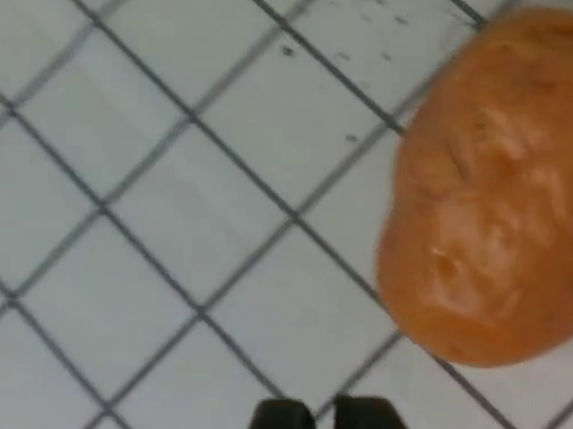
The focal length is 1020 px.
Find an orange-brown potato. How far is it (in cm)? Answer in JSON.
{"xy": [523, 186], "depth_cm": 23.6}
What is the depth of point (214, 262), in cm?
31.0
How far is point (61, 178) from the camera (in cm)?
32.6
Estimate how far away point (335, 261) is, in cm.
30.2
